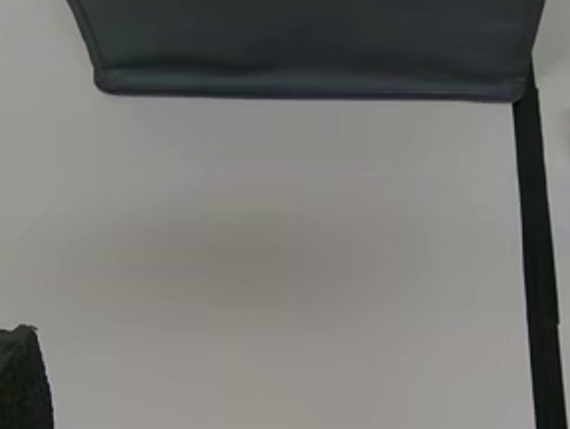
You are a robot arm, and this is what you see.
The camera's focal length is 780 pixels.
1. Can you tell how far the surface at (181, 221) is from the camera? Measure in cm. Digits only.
51
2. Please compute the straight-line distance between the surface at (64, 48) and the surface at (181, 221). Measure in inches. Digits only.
7
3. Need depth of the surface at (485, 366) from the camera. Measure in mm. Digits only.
442
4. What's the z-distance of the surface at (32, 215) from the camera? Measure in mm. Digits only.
523
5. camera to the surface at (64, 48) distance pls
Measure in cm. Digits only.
59
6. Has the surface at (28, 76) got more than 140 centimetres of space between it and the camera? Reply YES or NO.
NO
